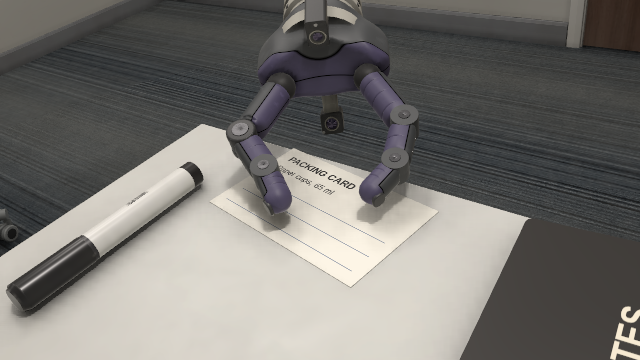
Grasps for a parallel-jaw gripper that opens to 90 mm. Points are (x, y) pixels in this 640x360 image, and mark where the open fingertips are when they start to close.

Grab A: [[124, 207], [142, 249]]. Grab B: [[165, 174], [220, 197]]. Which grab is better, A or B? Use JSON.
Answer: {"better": "A", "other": "off_balance"}

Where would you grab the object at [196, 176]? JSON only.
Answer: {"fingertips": [[87, 226], [141, 256]]}

